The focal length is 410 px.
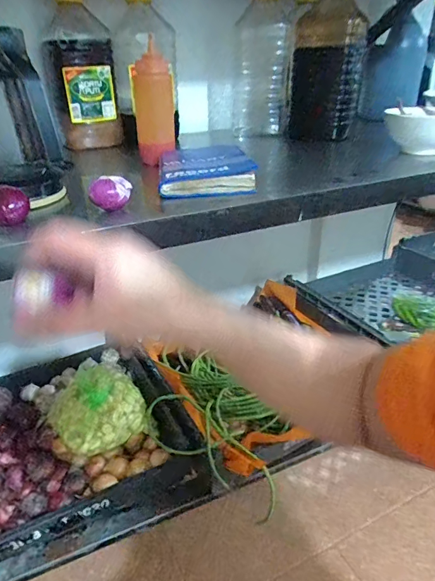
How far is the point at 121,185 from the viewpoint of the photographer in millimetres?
502

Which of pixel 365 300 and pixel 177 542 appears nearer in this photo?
pixel 177 542

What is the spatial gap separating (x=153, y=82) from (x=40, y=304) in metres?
0.544

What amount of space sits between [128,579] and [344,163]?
45.79 inches

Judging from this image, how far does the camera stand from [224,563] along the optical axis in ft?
3.521

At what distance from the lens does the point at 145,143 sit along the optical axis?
0.750m

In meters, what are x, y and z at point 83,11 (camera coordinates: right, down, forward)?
(-0.296, -0.616, 0.898)

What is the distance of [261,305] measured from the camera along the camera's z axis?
4.162ft

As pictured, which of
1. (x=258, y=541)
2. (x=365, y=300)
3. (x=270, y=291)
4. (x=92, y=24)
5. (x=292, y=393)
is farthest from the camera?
(x=365, y=300)

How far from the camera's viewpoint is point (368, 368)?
0.378 metres

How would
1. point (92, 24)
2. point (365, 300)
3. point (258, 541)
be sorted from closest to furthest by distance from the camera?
point (92, 24) < point (258, 541) < point (365, 300)

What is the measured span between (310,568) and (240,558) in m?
0.176

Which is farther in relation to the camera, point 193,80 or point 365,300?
point 365,300

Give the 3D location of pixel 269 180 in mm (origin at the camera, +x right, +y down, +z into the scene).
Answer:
(142, -303, 1140)

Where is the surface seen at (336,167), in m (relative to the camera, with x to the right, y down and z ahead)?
(0.282, -0.291, 0.984)

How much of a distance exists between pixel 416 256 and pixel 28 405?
1.505 metres

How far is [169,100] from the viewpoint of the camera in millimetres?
738

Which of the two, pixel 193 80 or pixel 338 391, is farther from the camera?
pixel 193 80

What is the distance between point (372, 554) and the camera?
1.090m

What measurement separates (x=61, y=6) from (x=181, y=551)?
1.357 m

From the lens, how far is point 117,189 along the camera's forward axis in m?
0.499

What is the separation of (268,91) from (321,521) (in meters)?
1.149

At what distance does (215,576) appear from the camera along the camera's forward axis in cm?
105.1
